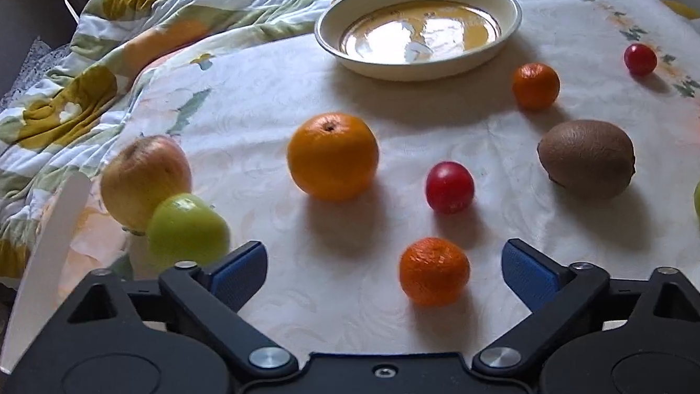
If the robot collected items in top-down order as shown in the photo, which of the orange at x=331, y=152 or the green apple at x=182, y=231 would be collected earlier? The orange
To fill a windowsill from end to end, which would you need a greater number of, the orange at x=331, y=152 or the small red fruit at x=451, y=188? The small red fruit
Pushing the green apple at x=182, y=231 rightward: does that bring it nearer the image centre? Yes
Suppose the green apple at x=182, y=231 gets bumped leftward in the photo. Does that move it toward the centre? No
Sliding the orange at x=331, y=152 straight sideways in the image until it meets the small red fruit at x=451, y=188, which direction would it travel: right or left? Right
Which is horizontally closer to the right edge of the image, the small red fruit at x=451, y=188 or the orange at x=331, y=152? The small red fruit
